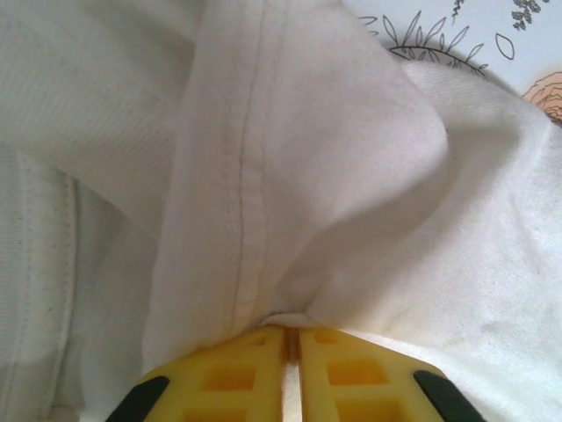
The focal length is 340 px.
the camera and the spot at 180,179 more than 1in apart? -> Yes.
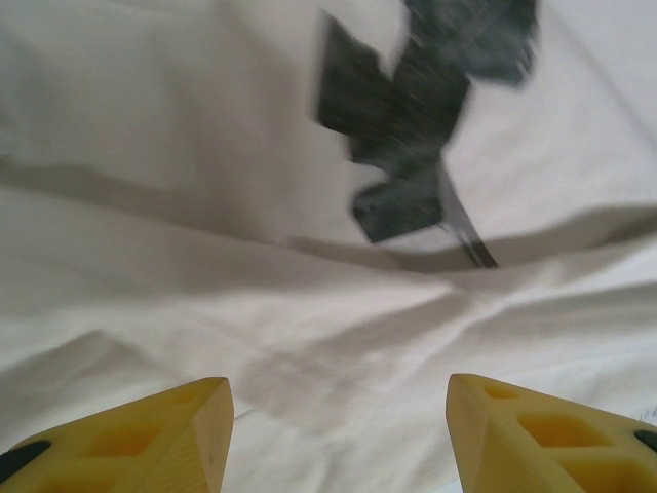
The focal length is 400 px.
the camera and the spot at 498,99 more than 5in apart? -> Yes.
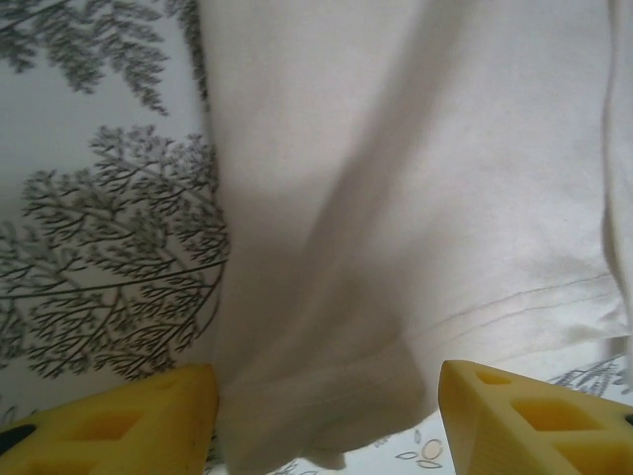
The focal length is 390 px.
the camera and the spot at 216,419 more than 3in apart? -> Yes.
